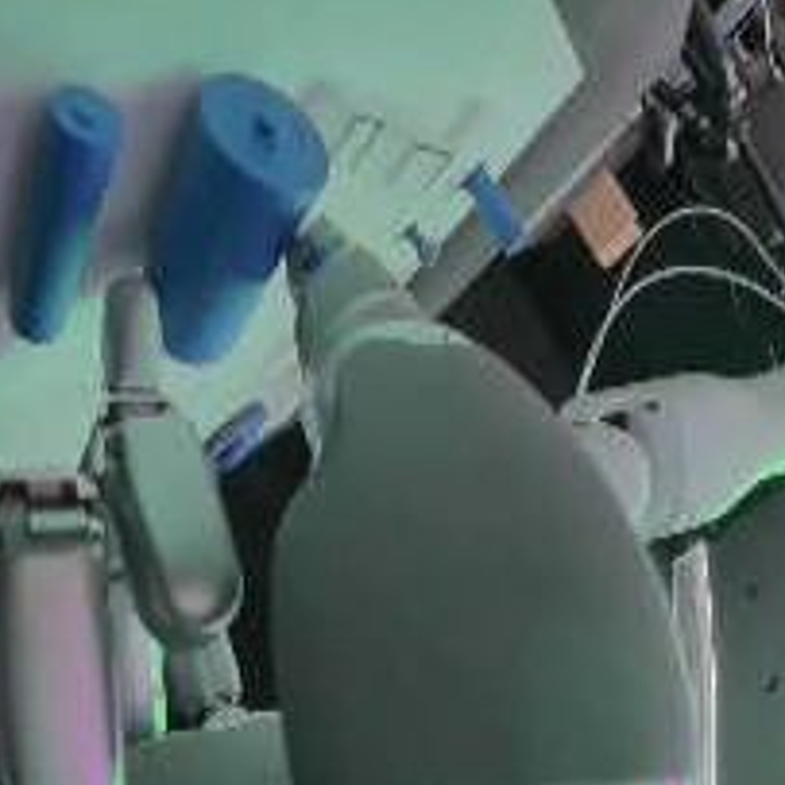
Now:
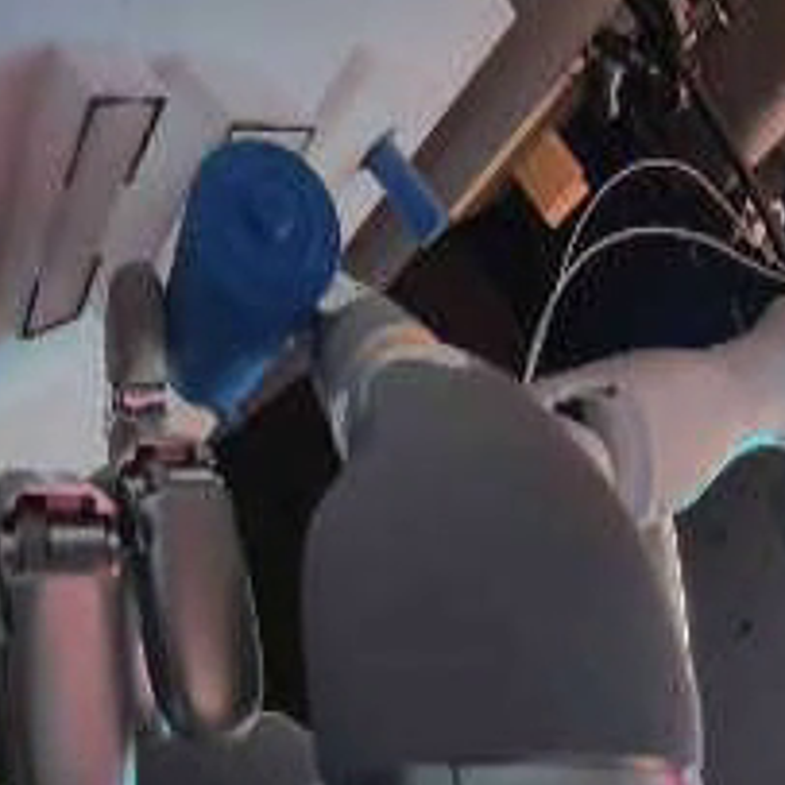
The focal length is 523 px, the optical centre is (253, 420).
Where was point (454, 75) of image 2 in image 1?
[532, 118]
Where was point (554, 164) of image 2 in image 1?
[610, 206]
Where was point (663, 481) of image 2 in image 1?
[692, 495]
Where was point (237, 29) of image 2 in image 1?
[410, 78]
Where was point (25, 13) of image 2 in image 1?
[319, 53]
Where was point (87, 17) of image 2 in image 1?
[344, 61]
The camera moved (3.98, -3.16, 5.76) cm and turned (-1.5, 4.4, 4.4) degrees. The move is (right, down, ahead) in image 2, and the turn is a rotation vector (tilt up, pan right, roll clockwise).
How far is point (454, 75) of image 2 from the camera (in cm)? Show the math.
In image 1: (532, 118)
Lens distortion: too large to triangulate
Estimated depth ≈ 25.0 cm
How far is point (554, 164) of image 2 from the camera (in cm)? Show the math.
In image 1: (610, 206)
Lens distortion: too large to triangulate
Estimated depth ≈ 167.5 cm
